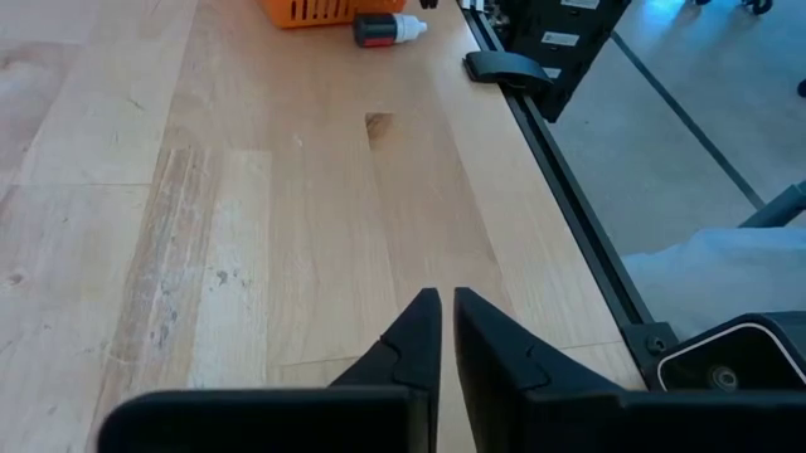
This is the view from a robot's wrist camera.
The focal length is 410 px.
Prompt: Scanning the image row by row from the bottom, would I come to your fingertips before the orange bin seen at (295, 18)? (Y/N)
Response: Y

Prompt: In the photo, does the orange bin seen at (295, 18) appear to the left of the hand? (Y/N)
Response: Y

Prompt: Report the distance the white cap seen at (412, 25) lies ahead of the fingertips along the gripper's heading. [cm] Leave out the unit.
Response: 19.9

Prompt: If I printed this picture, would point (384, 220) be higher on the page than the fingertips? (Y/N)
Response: Y

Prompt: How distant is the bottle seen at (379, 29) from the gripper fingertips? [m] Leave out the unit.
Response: 0.206

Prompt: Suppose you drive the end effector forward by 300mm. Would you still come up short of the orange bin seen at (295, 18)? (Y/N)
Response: N

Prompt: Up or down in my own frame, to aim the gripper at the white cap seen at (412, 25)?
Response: up

